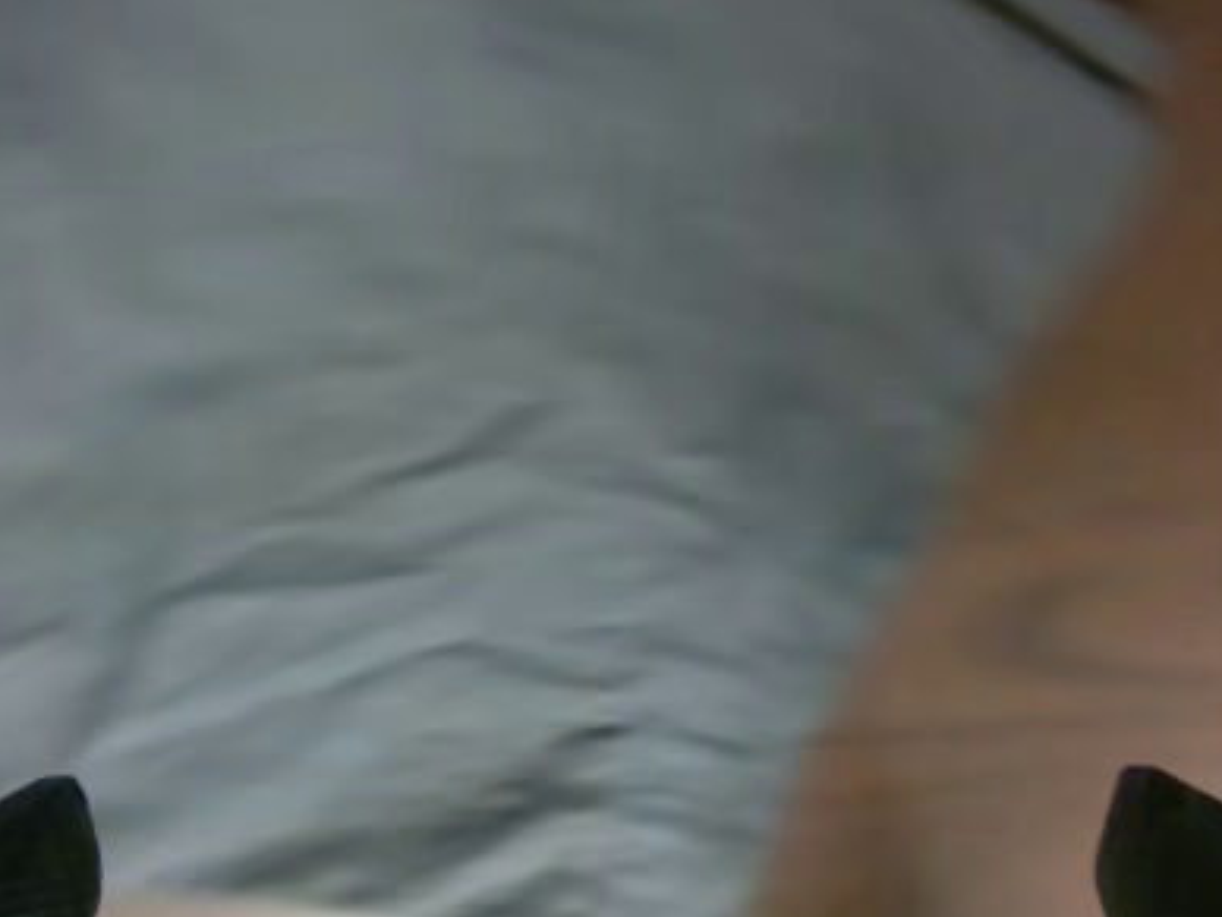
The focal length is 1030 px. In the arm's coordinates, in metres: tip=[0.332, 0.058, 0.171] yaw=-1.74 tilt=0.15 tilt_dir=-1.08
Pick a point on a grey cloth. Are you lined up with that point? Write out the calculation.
Grey cloth: at (316, 326)
Going straight down, the gripper lands at: (509, 386)
Gap right in the image ≈ -0.048 m
Gap up in the image ≈ 0.016 m
Image right, in the arm's axes = (cos(yaw), sin(yaw)) = (cos(-1.74), sin(-1.74)) = (-0.168, -0.986)
Image up, in the arm's axes = (-sin(yaw), cos(yaw)) = (0.986, -0.168)
Move = gap right * image right + gap up * image up = -0.048 * (-0.168, -0.986) + 0.016 * (0.986, -0.168) = (0.024, 0.045) m
Target = tip + move = (0.332, 0.058) + (0.024, 0.045) = (0.356, 0.103) m
Length of the move = sqrt(0.024^2 + 0.045^2) = 0.051 m
Lined up (within 0.02 m)? 0.051 >= 0.02, so no
